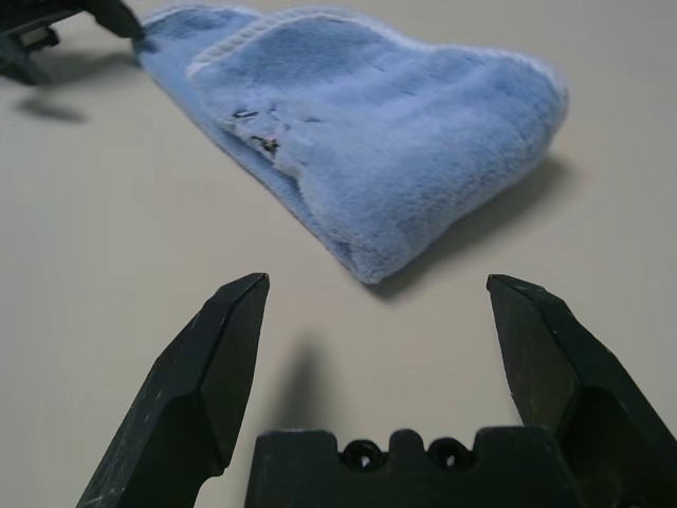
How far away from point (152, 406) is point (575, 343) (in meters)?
0.081

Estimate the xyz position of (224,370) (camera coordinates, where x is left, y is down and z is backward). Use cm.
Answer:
(2.3, 2.4, -8.8)

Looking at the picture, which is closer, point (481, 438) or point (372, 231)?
point (481, 438)

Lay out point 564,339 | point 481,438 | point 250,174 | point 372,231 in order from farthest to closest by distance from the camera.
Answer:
point 250,174
point 372,231
point 564,339
point 481,438

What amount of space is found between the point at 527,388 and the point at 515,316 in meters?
0.019

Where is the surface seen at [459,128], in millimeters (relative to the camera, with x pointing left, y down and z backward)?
(-50, -50, -165)

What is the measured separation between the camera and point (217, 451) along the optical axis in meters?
0.084

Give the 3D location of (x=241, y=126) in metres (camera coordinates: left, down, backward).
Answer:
(0.045, -0.063, -0.202)

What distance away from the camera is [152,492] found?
0.214ft

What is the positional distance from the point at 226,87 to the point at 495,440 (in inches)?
8.57

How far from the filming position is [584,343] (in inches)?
3.25

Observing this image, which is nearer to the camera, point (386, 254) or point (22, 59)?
point (386, 254)

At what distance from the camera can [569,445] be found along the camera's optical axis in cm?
8.1

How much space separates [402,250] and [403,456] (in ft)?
0.325

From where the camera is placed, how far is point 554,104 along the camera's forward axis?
0.554 feet

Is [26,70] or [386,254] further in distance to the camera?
[26,70]

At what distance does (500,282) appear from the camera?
0.387 ft

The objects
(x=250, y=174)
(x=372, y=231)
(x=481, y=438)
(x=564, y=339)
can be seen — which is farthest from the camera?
(x=250, y=174)

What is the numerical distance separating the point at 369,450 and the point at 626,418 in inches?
1.65

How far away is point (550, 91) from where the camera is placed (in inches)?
6.67

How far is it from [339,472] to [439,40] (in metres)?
0.301

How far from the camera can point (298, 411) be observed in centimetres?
14.0

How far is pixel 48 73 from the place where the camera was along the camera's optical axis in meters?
0.307
